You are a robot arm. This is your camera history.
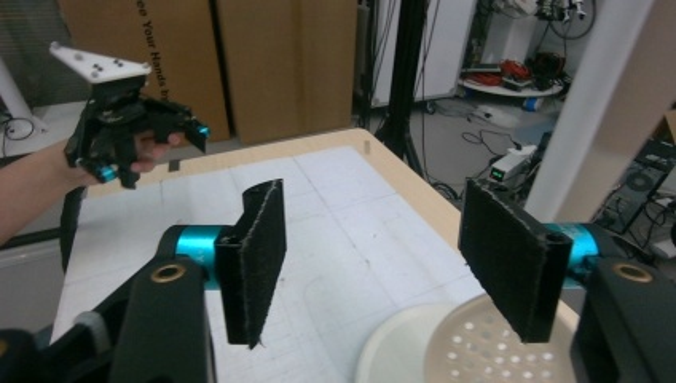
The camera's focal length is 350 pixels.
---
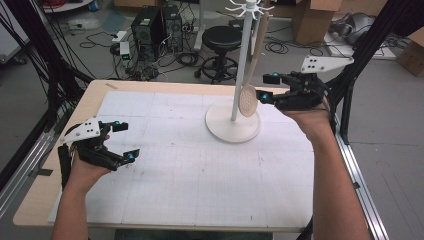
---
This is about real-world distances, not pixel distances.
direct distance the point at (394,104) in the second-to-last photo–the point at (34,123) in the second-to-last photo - 7.4 feet
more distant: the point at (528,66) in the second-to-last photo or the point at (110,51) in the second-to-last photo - The point at (528,66) in the second-to-last photo
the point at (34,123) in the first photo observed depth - 7.1 feet
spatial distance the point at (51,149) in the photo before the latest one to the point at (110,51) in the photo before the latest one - 5.2 feet
